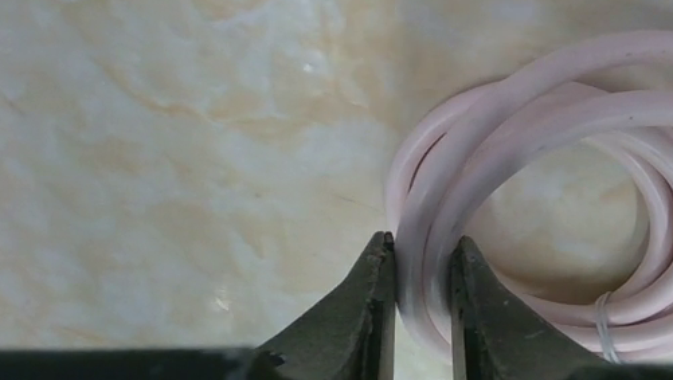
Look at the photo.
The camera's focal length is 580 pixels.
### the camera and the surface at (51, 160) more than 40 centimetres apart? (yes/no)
No

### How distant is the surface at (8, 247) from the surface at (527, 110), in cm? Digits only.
23.3

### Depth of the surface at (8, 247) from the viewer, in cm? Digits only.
26.9

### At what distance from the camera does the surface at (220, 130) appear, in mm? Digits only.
192

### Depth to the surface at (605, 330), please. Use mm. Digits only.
159

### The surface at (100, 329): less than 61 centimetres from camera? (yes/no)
Yes

